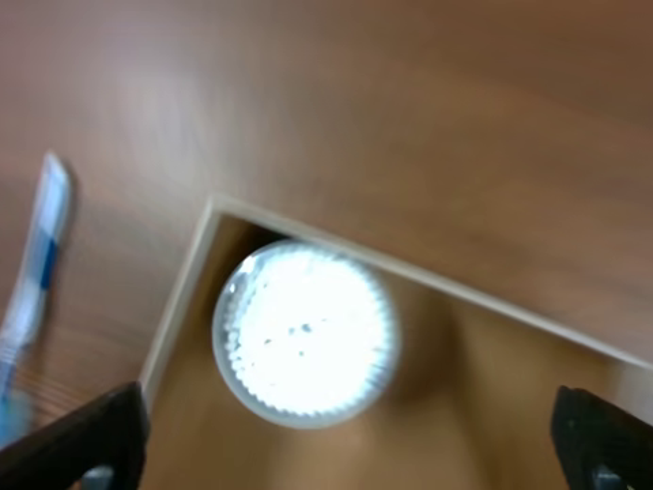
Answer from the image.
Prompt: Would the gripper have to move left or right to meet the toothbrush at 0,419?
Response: Left, I think.

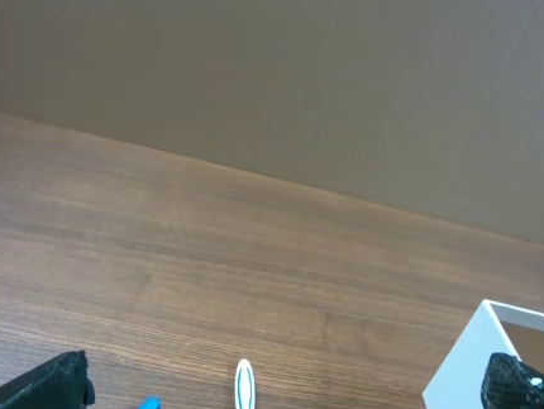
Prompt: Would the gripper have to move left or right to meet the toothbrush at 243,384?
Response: Left, I think.

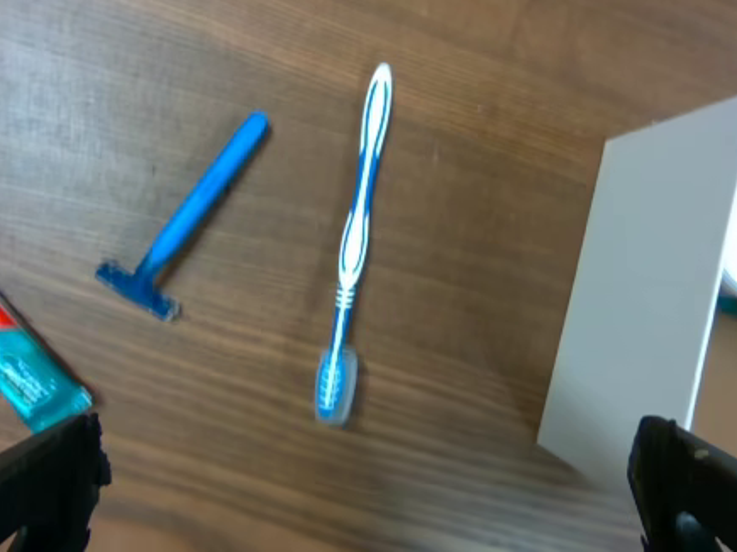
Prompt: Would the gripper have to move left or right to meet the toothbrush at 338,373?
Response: Left, I think.

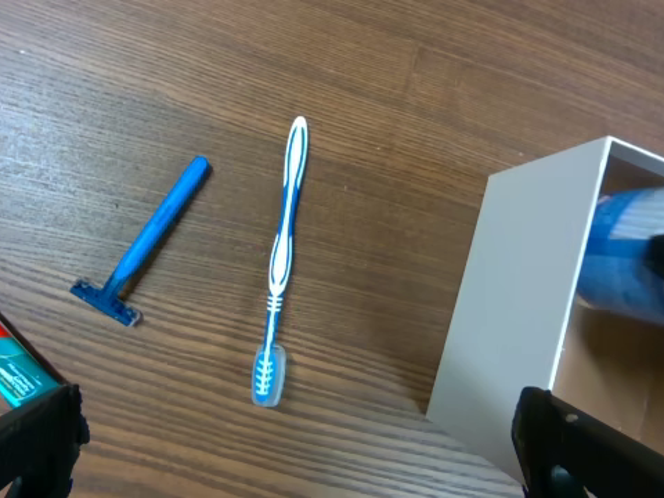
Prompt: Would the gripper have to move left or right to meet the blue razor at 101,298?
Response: Left, I think.

